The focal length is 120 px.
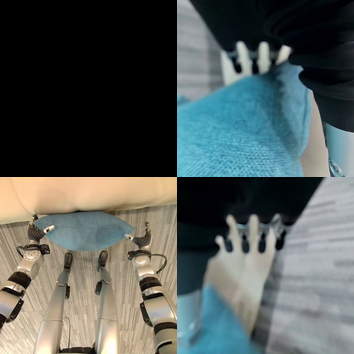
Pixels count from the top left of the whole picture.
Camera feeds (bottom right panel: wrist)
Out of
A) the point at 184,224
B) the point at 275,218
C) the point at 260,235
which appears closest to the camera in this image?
the point at 184,224

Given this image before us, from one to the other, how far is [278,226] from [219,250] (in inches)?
2.25

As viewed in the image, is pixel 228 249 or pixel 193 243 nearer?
pixel 193 243

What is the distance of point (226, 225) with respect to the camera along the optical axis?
0.233 feet

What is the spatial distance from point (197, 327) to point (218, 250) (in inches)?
5.29

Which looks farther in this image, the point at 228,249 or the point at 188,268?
the point at 228,249

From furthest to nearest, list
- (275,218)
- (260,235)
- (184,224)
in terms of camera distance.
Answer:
(260,235), (275,218), (184,224)

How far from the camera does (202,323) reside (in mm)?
183

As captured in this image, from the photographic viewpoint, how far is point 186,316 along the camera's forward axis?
10.1 cm

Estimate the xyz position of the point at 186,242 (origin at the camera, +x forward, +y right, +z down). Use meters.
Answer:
(0.062, -0.044, -0.013)

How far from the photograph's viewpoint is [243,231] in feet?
0.418

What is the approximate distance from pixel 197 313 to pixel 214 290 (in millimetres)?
144

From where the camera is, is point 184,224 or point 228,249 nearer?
point 184,224

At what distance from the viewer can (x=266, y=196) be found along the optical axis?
0.066 metres

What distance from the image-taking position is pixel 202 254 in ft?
0.240

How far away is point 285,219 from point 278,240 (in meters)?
0.037

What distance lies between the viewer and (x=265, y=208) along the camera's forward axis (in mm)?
72

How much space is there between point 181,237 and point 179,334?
0.429ft

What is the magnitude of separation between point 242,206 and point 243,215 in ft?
0.043

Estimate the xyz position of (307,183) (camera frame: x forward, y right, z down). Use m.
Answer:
(0.066, 0.022, -0.043)

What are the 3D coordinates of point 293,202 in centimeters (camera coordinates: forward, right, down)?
(7.2, 1.6, -3.7)

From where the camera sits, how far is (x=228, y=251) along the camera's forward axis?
0.509 feet

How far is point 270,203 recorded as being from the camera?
70 mm
